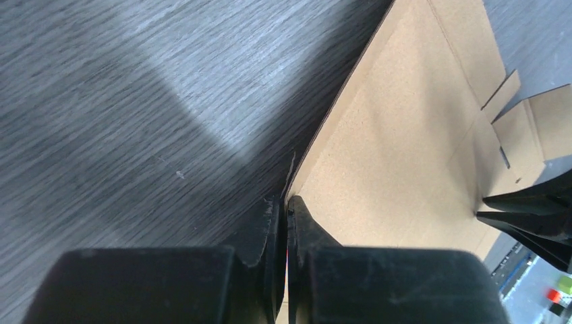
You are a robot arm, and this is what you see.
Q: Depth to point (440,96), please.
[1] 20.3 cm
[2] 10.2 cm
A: 1
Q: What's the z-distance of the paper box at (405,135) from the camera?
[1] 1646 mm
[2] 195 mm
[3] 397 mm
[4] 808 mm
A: 2
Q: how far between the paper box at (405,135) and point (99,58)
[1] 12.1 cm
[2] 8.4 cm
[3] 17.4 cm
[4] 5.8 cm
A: 3
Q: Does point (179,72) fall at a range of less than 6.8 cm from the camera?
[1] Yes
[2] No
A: 2
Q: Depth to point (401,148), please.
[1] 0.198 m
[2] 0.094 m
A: 1
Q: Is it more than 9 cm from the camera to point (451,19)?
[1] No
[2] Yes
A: 2
